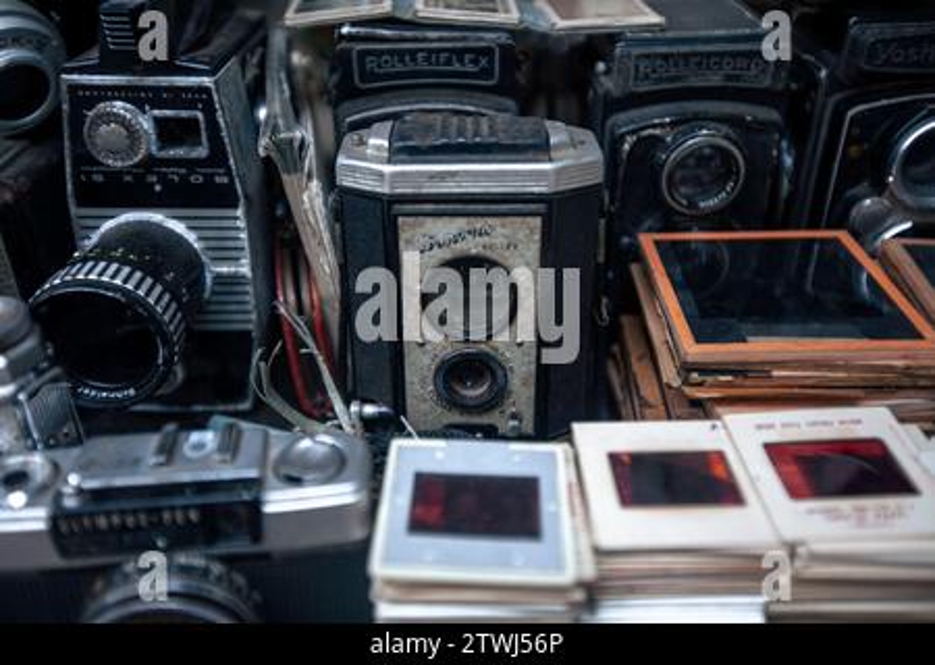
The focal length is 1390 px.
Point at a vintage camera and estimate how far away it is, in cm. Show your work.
Position in the image: (466, 235)
Edge pixels: (453, 115), (487, 431)
Span in the image = sqrt((487 - 453)^2 + (431 - 115)^2) = 318 px
True span: about 10.3 cm
Depth = focal length * true span / span in the image = 1390 * 10.3 / 318 = 45.0 cm
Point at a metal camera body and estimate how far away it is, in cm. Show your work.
Position in the image: (179, 196)
Edge pixels: (121, 13), (179, 408)
Span in the image = sqrt((179 - 121)^2 + (408 - 13)^2) = 399 px
True span: about 13.9 cm
Depth = focal length * true span / span in the image = 1390 * 13.9 / 399 = 48.4 cm
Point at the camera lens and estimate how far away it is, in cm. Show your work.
Position in the image: (123, 310)
Edge pixels: (79, 402), (169, 221)
Span in the image = sqrt((169 - 79)^2 + (402 - 221)^2) = 202 px
True span: about 6.7 cm
Depth = focal length * true span / span in the image = 1390 * 6.7 / 202 = 46.1 cm
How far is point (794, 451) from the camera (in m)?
0.412
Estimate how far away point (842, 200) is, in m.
0.536
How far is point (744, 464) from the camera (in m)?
0.409
